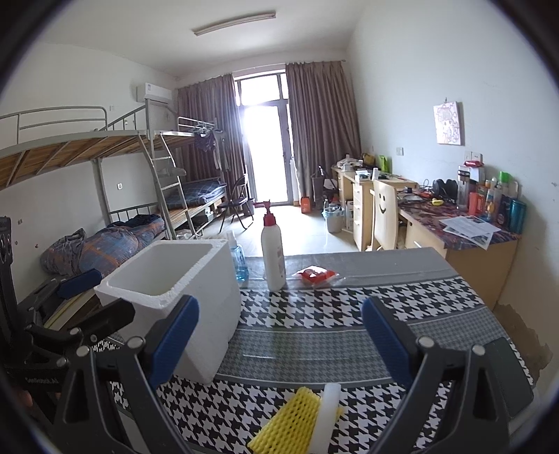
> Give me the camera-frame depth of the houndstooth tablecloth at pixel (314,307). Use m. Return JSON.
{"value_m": 0.40}
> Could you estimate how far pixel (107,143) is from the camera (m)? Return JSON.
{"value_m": 1.36}
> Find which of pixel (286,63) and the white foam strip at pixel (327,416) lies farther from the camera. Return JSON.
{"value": "pixel (286,63)"}
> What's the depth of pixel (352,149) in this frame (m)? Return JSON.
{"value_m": 3.39}
